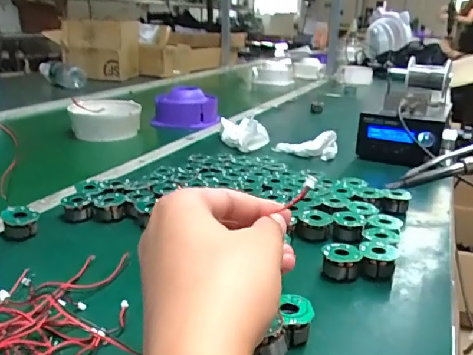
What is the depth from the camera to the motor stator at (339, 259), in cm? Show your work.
Opposite edges: (322, 261), (361, 261)
Actual span across the line of sight ≈ 3.2 cm
Span in pixels = 361 - 322 = 39 px
Focal length ≈ 440 px
Depth = focal length × actual span / span in pixels = 440 × 3.2 / 39 = 36.1 cm
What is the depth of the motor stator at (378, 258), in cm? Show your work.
Opposite edges: (360, 250), (398, 250)
Actual span across the line of sight ≈ 3.2 cm
Span in pixels = 398 - 360 = 38 px
Depth = focal length × actual span / span in pixels = 440 × 3.2 / 38 = 37.1 cm
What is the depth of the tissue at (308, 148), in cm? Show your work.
Opposite edges: (272, 150), (336, 133)
Actual span across the line of sight ≈ 10.3 cm
Span in pixels = √((336 - 272)² + (150 - 133)²) = 66 px
Depth = focal length × actual span / span in pixels = 440 × 10.3 / 66 = 68.7 cm
